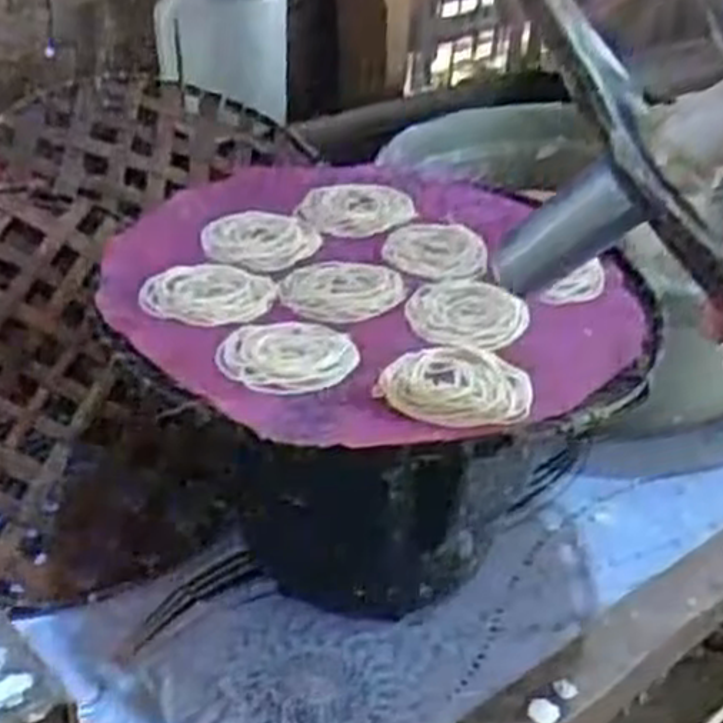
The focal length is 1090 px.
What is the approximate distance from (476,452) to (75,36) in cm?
67.7

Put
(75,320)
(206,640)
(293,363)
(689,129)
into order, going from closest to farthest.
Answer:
(689,129) → (293,363) → (206,640) → (75,320)

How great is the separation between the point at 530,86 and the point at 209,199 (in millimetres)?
513

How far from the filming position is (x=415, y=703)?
26.96 inches

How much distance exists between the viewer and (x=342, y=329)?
0.664 metres

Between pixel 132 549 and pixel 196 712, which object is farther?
pixel 132 549

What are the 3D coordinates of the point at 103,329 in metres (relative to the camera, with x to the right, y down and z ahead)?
(-0.154, -0.019, 0.649)

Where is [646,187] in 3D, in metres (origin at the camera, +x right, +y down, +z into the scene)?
(0.117, -0.071, 0.459)

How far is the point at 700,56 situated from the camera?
1.548 meters

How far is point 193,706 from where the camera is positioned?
675 mm

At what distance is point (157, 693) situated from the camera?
0.681 metres

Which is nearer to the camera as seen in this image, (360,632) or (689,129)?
(689,129)

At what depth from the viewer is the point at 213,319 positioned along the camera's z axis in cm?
67.0

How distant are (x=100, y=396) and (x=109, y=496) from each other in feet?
0.252

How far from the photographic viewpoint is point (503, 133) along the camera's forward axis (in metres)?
1.112

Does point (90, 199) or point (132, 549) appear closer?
point (132, 549)

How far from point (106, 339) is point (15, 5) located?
1.615ft

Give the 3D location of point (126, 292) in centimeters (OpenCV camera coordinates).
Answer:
(-14.7, -4.3, 68.5)

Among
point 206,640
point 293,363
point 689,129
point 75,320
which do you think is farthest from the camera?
point 75,320

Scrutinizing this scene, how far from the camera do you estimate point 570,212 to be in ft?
1.635

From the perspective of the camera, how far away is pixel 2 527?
2.449 feet

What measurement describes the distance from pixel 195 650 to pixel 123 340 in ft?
0.725

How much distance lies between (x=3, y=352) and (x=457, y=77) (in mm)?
806
